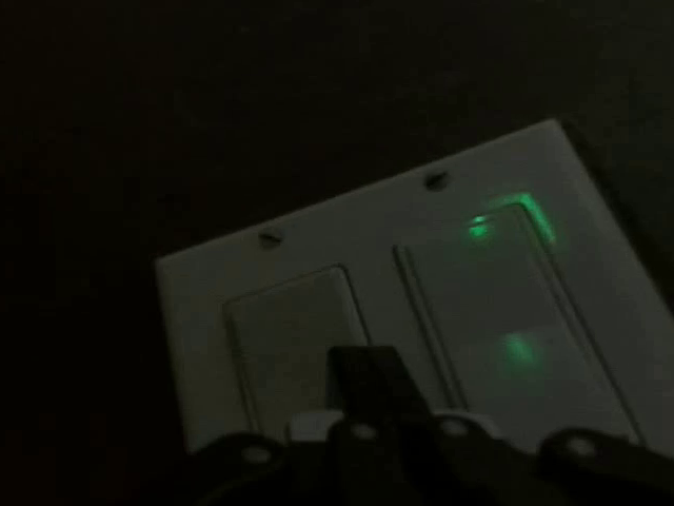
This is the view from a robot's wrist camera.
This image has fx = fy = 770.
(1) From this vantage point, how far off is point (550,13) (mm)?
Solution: 228 millimetres or so.
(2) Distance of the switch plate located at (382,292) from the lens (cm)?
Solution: It's 19.0 centimetres away.
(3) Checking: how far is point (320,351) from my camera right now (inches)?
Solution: I'd say 7.3 inches.
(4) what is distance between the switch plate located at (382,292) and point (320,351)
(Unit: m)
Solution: The distance is about 0.021 metres.
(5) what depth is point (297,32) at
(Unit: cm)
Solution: Maybe 24.1 centimetres.
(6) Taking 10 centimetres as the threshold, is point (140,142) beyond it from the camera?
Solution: Yes.
